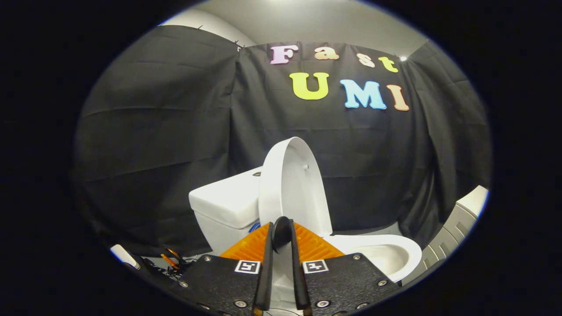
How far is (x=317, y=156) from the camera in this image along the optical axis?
96.4 cm

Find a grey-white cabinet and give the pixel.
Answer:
(459, 228)

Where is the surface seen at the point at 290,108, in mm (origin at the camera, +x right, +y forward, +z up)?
(25, 957, 457)

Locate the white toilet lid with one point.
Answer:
(295, 184)

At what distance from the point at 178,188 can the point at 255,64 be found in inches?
48.85

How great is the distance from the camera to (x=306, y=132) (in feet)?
3.152

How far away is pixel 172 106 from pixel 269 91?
70.0 centimetres

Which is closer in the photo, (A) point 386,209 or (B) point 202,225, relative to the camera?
(B) point 202,225

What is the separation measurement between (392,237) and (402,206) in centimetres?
87.0

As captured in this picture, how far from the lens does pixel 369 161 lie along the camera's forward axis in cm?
92.5

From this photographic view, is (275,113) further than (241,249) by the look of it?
Yes

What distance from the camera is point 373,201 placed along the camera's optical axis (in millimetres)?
943

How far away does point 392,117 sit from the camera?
2.822 feet

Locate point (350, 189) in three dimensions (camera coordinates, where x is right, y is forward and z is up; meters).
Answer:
(0.466, 0.958, -0.216)

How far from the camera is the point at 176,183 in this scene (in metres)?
0.634

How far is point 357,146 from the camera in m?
0.930

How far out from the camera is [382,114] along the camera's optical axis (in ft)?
2.877

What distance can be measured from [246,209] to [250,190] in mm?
46

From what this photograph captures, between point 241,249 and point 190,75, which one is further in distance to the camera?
point 190,75

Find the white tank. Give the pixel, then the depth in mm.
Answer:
(228, 204), 160 mm
